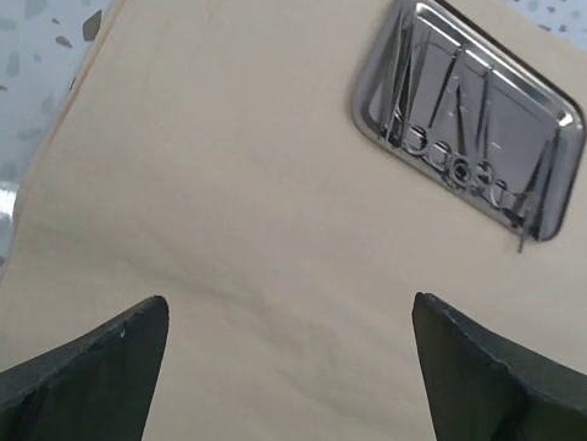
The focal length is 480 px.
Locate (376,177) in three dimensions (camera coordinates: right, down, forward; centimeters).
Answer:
(7.0, -3.6, 40.0)

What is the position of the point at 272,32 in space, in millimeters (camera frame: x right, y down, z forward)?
(-17, -153, 389)

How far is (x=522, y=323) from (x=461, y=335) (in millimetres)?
379

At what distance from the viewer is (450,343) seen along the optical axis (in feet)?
0.349

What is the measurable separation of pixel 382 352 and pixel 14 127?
0.310 m

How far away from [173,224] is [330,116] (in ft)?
0.506

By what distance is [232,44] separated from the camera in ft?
1.235

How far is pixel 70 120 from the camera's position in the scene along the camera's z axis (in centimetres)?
33.0

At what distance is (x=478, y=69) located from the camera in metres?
0.451

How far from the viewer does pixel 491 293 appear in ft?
1.384

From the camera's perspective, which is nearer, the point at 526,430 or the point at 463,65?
the point at 526,430

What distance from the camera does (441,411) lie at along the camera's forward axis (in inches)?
4.52

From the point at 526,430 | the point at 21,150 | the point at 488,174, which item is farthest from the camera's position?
the point at 488,174

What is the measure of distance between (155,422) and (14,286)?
126 mm

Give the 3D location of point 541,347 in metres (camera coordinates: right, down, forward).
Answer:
(0.233, 0.119, 0.432)

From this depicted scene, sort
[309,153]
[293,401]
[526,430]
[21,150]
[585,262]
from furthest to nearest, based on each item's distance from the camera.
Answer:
[585,262] → [309,153] → [293,401] → [21,150] → [526,430]

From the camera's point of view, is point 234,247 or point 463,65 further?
point 463,65

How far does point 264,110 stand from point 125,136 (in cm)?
10.6

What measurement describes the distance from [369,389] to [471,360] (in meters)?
0.298

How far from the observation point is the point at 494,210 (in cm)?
43.4

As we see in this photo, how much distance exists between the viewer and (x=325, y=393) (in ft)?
1.176

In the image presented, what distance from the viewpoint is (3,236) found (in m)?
0.307

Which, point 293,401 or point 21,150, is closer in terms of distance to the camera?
point 21,150
